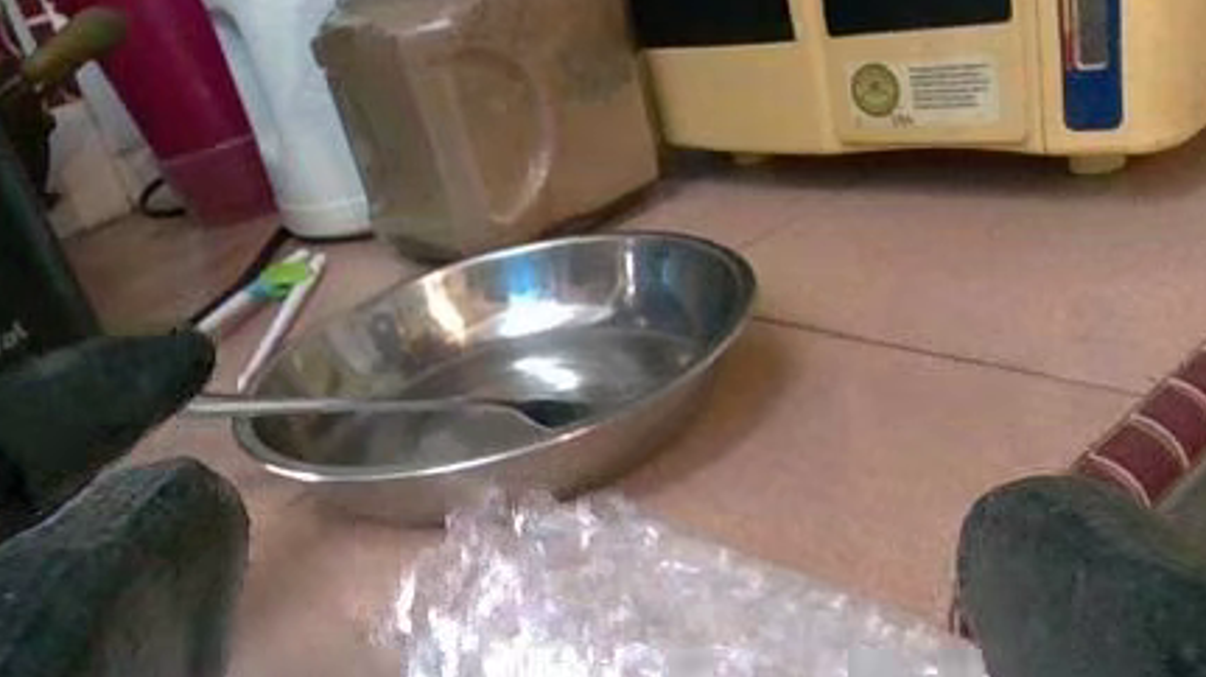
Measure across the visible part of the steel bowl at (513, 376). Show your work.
Real size ≈ 14.7 cm
Edges: (236, 435), (739, 328)
Size in pixels = sqrt((739 - 236)^2 + (435 - 328)^2) = 514 px
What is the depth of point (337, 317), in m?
0.392
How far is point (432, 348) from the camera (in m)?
0.398
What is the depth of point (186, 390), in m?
0.277
